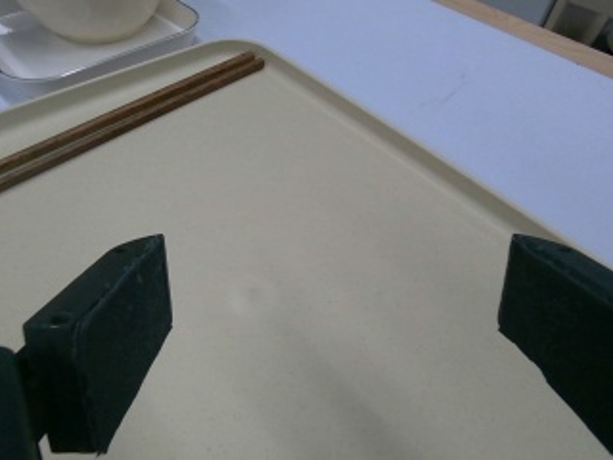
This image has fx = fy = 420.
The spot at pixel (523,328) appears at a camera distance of 0.093 m.
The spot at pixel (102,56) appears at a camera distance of 0.311 m.
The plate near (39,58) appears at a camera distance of 0.304 m.
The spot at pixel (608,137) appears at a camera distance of 0.287 m.
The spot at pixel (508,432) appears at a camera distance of 0.158 m.
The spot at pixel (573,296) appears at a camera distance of 0.079 m.
